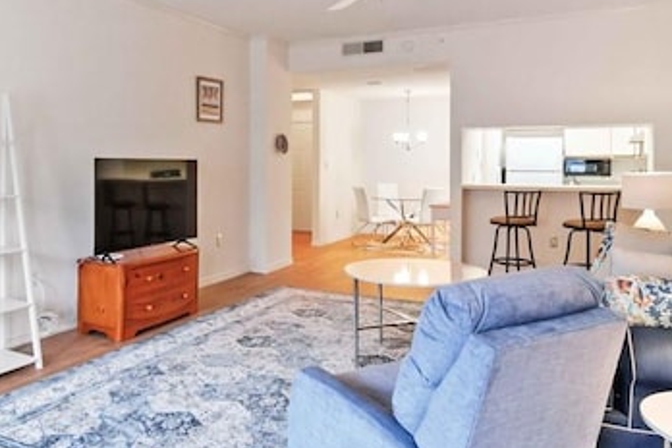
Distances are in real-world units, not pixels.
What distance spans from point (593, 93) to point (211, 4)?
3.60 m

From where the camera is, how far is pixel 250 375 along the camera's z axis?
3494 mm

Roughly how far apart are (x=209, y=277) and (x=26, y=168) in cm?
240

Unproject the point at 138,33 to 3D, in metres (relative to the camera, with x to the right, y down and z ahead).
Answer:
(-1.68, -1.61, 4.78)

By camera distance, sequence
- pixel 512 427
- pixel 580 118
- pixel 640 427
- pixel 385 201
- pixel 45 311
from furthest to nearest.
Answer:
pixel 385 201 > pixel 580 118 > pixel 45 311 > pixel 640 427 > pixel 512 427

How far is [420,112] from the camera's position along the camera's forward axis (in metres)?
10.1

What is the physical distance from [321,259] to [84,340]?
12.8 ft

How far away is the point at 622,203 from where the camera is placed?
4.70 metres

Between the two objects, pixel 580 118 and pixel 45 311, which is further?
pixel 580 118

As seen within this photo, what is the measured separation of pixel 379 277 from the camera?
3770mm

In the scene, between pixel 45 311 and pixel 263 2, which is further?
pixel 263 2

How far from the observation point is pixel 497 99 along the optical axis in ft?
19.9

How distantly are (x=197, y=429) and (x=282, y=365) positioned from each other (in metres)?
0.92

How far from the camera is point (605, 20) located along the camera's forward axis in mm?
5600

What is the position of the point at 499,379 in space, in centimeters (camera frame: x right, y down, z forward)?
(39, 37, 154)

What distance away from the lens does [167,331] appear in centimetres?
427

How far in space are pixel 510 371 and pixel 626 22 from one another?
16.5 feet

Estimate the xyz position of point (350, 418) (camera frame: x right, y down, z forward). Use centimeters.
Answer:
(3, 58, 187)

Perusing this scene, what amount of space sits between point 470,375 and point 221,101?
4.92 metres

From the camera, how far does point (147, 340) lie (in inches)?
159

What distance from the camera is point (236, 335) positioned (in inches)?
167

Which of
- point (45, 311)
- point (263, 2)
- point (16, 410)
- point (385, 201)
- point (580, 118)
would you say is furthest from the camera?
point (385, 201)

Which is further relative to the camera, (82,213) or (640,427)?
(82,213)
